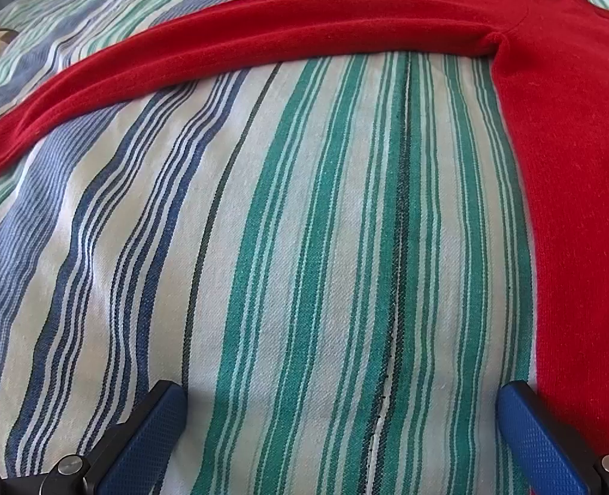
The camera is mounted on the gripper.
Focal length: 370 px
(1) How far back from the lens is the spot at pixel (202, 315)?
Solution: From the lens, the spot at pixel (202, 315) is about 0.100 metres away.
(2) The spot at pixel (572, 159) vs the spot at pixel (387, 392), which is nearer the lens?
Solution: The nearer to the camera, of the spot at pixel (572, 159) and the spot at pixel (387, 392), is the spot at pixel (387, 392).
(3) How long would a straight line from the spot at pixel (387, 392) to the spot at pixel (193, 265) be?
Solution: As the crow flies, the spot at pixel (387, 392) to the spot at pixel (193, 265) is 0.067 metres.
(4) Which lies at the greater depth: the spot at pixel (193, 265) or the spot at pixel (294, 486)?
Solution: Seen from the camera, of the spot at pixel (193, 265) and the spot at pixel (294, 486) the further one is the spot at pixel (193, 265).
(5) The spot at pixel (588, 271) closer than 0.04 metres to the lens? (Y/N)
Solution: N
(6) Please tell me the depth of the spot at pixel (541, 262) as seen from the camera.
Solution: From where the picture was taken, the spot at pixel (541, 262) is about 0.098 metres away.
